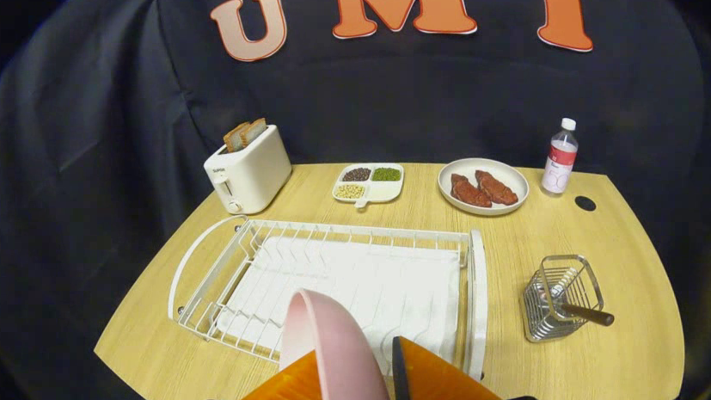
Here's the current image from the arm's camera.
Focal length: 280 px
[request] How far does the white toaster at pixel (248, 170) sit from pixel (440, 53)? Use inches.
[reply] About 20 in apart.
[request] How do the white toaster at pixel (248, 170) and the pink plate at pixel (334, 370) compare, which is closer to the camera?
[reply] Looks like the pink plate.
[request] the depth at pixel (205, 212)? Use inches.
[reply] Estimated at 25 in.
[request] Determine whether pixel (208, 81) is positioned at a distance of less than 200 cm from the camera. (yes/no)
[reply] yes
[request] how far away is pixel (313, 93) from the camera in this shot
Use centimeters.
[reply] Looks like 70 cm.
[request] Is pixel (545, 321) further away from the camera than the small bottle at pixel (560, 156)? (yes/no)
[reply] no
